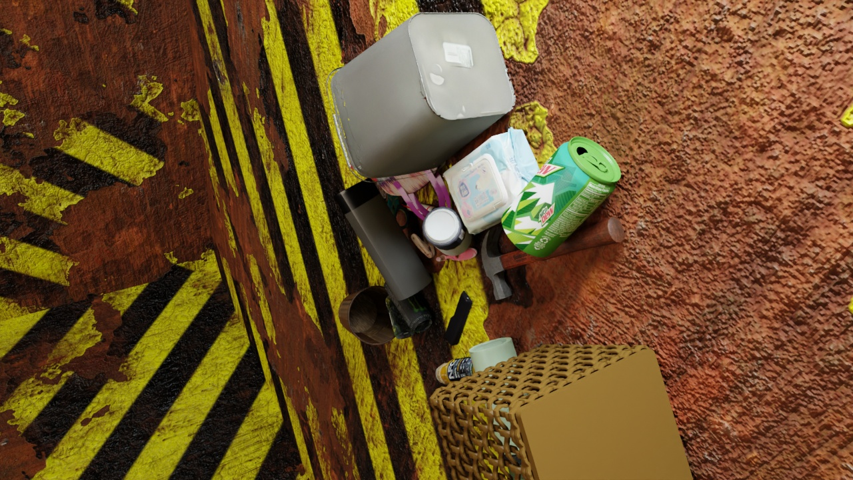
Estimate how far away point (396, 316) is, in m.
1.35
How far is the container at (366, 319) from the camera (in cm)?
144.2
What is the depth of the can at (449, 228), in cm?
101.9
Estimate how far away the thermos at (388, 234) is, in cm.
120.6
